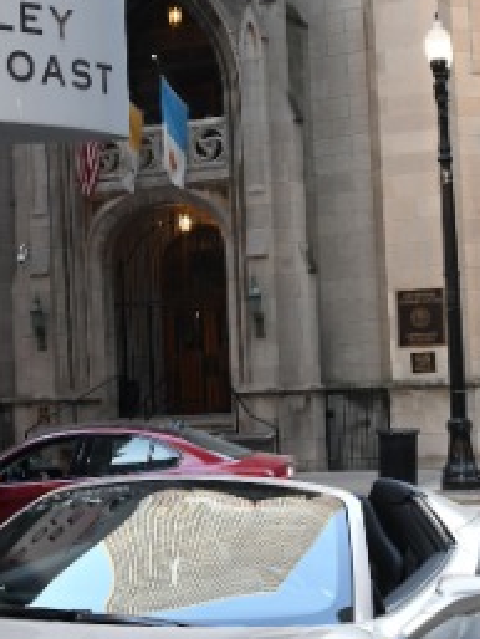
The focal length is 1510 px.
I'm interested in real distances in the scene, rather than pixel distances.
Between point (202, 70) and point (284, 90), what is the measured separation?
5.07 meters

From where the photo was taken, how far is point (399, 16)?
26.7 meters

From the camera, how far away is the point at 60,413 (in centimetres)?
2939

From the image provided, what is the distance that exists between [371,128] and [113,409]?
7.42m

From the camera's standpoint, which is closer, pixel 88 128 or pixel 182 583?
pixel 182 583

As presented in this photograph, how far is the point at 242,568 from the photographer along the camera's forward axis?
16.3 ft

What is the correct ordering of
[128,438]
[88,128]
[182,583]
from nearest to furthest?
[182,583] < [88,128] < [128,438]

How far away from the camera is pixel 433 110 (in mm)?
26342

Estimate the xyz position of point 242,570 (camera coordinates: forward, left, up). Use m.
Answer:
(4.96, -0.01, -0.82)

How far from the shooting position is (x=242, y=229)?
27.8m

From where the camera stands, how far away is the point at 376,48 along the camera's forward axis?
26.9m

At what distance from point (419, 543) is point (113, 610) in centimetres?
137

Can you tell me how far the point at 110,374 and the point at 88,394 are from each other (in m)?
0.65

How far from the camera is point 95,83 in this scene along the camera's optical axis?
32.6ft

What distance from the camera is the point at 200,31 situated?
31759 mm

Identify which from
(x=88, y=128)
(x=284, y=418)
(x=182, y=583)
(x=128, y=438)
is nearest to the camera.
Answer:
(x=182, y=583)

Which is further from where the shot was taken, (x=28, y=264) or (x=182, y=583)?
(x=28, y=264)

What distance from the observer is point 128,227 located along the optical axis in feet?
98.0

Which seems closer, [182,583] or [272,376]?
[182,583]

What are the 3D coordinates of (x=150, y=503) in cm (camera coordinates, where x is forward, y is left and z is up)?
(545, 32, -66)

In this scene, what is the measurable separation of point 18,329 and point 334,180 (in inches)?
271

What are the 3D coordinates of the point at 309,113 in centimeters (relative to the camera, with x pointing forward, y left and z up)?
(2886, -132, 392)

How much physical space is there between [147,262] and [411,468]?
40.4ft
